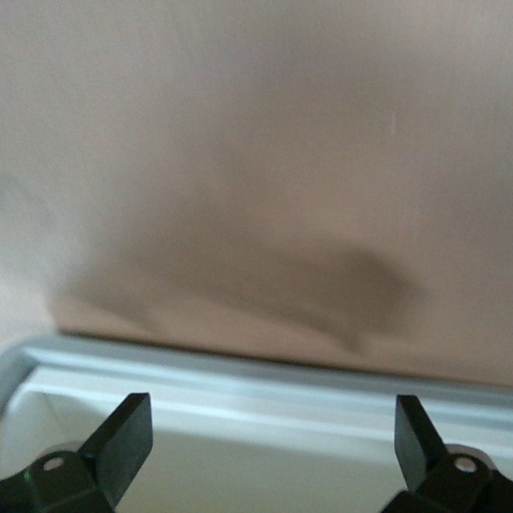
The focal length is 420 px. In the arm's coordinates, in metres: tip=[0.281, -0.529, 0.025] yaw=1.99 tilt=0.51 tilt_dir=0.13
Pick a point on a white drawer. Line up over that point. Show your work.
White drawer: at (307, 379)
Spot straight below the gripper: (289, 350)
Offset right in the image: about 0.010 m
Offset up in the image: about -0.008 m
Image right, in the arm's axes = (cos(yaw), sin(yaw)) = (cos(1.99), sin(1.99)) = (-0.407, 0.913)
Image up, in the arm's axes = (-sin(yaw), cos(yaw)) = (-0.913, -0.407)
Move = offset right * image right + offset up * image up = 0.010 * (-0.407, 0.913) + (-0.008) * (-0.913, -0.407) = (0.003, 0.012) m
Target = tip + move = (0.281, -0.529) + (0.003, 0.012) = (0.284, -0.517) m
Length of the move = sqrt(0.003^2 + 0.012^2) = 0.012 m
Lined up before the move (within 0.02 m)? 0.012 < 0.02, so yes
